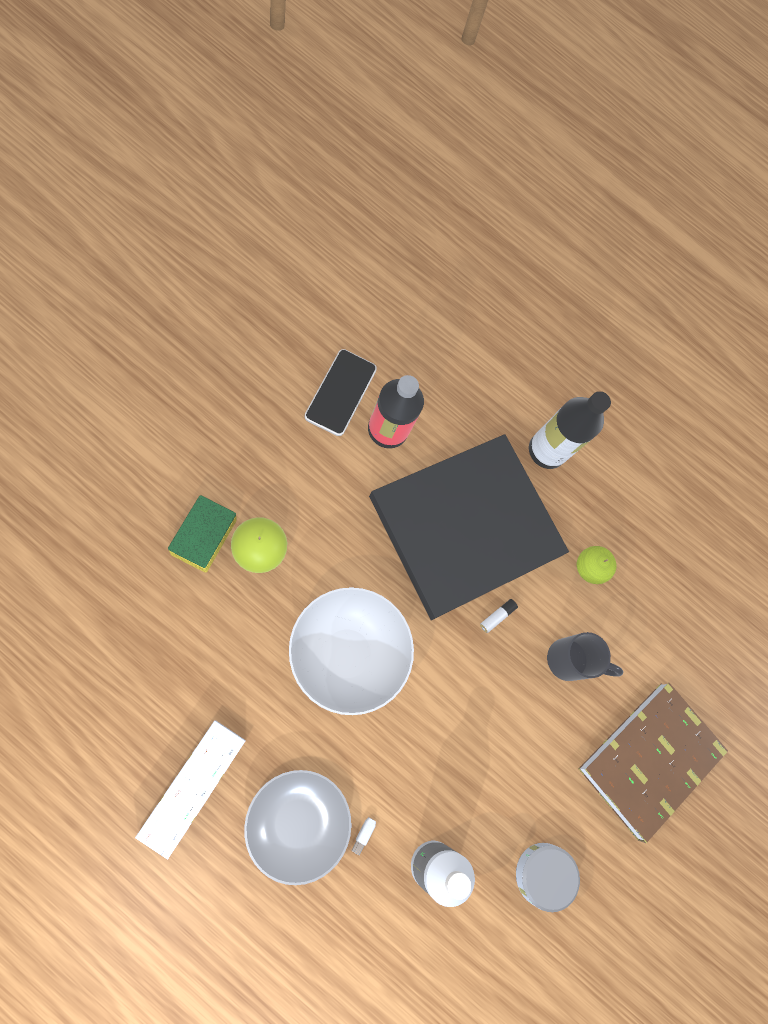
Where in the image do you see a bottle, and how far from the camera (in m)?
(396, 412), 1.076 m

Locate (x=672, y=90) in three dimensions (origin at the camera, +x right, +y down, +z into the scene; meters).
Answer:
(0.602, -0.880, 1.525)

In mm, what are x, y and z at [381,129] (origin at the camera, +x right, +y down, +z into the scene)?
(-5, -717, 1369)

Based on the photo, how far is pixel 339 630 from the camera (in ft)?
3.597

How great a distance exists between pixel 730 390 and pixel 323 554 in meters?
0.814

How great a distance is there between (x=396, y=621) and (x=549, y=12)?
1327 mm

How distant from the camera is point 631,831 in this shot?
3.582 feet

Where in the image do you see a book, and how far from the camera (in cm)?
(653, 761), 110.2 cm

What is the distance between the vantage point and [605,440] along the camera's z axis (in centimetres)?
126.9

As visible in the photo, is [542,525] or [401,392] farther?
[542,525]

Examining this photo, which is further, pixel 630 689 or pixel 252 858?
pixel 630 689

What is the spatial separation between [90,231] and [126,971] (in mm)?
1100

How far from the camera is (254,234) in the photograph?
49.67 inches

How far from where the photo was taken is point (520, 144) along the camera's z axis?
1.416 meters

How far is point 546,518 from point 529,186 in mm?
667

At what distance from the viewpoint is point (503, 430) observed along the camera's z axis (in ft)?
4.069

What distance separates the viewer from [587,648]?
1.138m

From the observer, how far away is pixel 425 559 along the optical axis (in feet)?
3.681

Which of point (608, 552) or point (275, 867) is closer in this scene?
point (275, 867)
